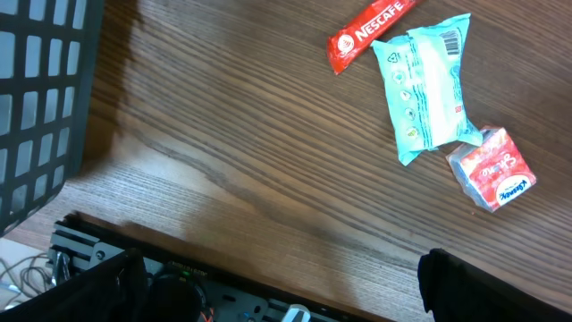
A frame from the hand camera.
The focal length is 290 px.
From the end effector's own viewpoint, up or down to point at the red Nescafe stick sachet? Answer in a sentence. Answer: Per the wrist feed, pointing the jaws at the red Nescafe stick sachet needs a move up.
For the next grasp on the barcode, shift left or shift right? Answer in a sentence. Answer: For alignment with the barcode, the direction of travel is right.
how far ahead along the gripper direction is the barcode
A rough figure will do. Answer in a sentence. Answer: In the gripper's forward direction, the gap from the tips to the barcode measures 20 centimetres.
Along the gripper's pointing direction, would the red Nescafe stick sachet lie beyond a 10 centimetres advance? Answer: yes
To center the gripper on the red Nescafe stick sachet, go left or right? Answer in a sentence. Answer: In the photo, the red Nescafe stick sachet is found to the right of the gripper.
